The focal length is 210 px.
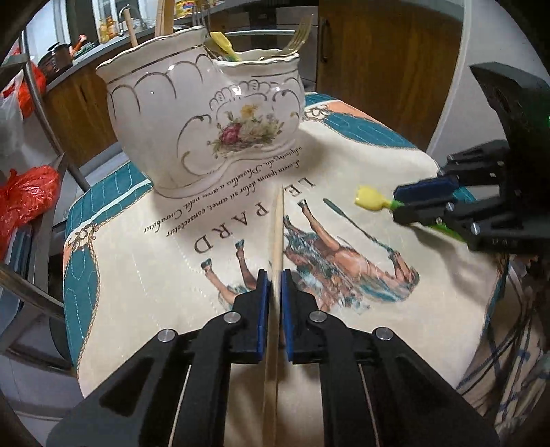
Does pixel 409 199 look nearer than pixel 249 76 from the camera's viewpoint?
No

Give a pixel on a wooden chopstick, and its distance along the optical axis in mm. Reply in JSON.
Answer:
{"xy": [277, 234], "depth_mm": 149}

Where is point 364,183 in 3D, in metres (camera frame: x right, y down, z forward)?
(0.084, -0.039, 0.179)

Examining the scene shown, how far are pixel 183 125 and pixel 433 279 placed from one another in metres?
0.207

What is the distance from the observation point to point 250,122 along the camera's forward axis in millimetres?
156

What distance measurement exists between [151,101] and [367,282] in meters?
0.177

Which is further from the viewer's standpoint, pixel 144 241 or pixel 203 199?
pixel 203 199

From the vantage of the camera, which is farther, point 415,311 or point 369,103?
point 369,103

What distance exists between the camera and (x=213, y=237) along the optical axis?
0.149 meters

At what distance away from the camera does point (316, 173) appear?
0.187 metres

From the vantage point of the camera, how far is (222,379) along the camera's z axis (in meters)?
0.051

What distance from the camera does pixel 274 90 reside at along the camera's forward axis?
14.2cm

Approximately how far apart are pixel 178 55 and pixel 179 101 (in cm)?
3.2

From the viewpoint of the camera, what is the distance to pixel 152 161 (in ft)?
0.426

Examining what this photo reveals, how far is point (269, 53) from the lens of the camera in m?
0.161

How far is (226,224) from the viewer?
156 mm

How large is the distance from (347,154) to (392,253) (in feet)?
0.384

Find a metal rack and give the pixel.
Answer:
[38, 103]

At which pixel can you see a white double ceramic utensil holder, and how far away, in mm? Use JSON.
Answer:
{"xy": [206, 113], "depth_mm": 124}

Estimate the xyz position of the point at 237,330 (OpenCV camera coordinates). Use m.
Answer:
(-0.013, 0.041, 0.074)
